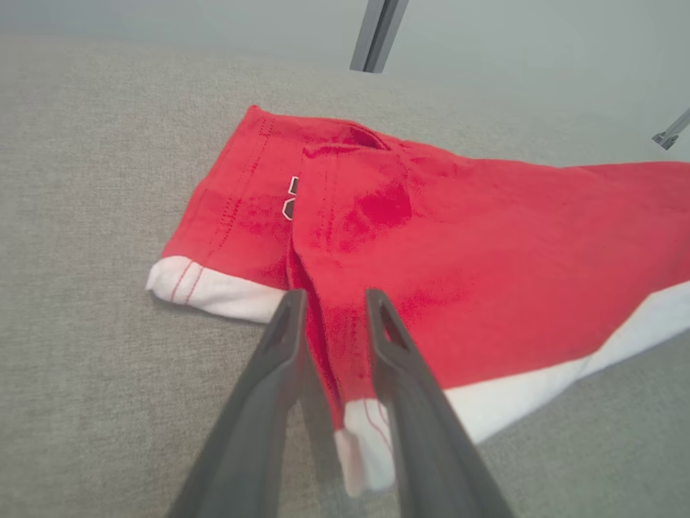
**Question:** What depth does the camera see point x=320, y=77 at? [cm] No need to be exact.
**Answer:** Looks like 32 centimetres.

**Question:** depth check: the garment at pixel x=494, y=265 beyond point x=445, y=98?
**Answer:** no

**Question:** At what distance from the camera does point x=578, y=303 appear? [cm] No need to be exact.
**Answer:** Approximately 17 centimetres.

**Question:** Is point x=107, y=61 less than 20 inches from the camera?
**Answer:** yes

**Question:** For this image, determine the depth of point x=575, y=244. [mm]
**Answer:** I'd say 197 millimetres.

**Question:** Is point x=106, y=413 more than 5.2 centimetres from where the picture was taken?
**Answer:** yes

